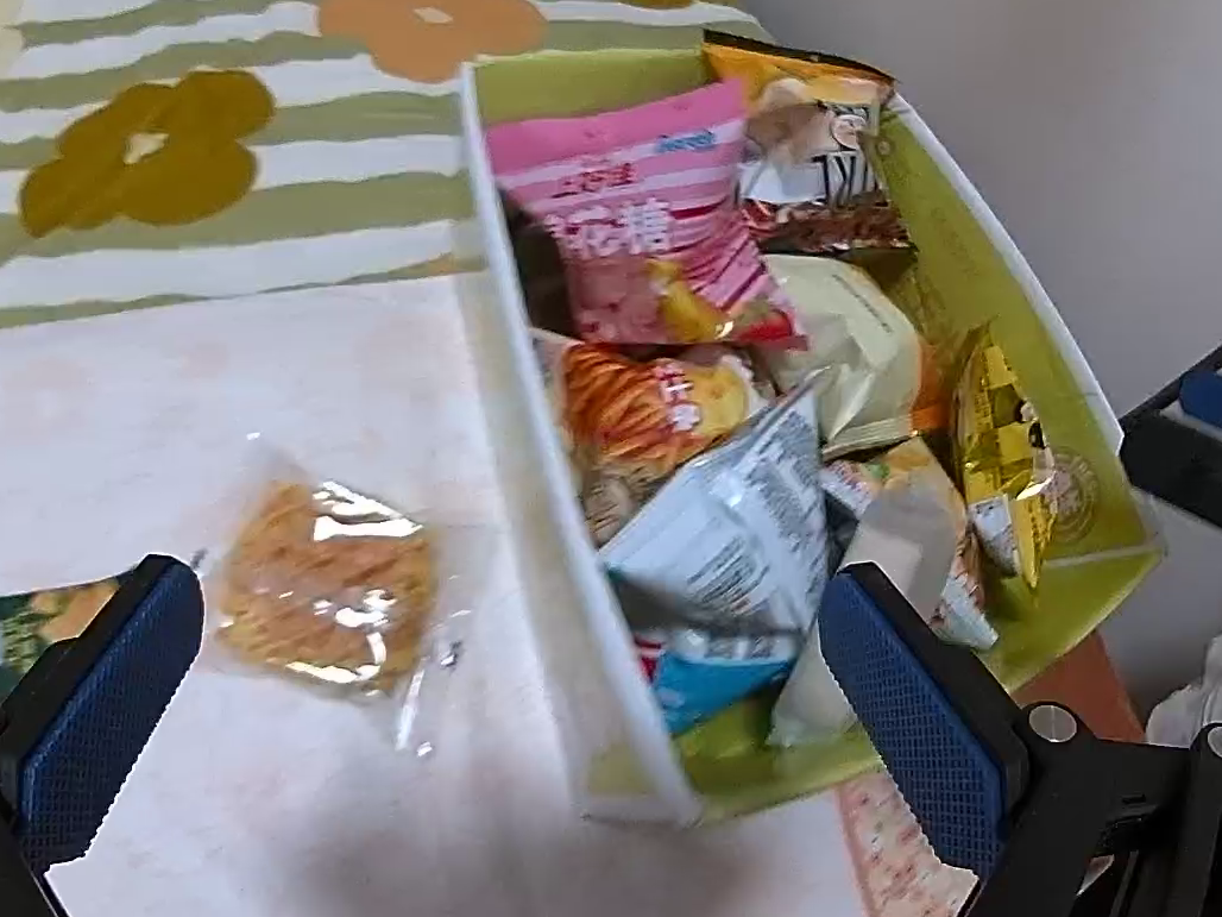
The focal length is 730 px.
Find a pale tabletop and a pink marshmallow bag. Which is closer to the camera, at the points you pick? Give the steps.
Pale tabletop: pixel (325, 879), depth ≈ 22.5 cm
Pink marshmallow bag: pixel (640, 225), depth ≈ 27.5 cm
Compare the depths: 22.5 < 27.5
Closer: pale tabletop
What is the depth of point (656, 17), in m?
0.956
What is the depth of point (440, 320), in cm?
38.9
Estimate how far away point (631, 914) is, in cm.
23.1
